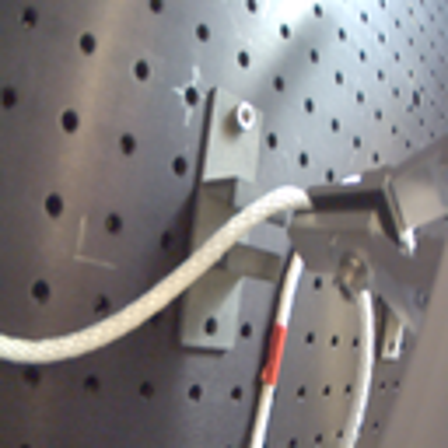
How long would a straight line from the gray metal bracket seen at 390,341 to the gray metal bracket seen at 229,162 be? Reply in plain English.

About 17.9 cm.

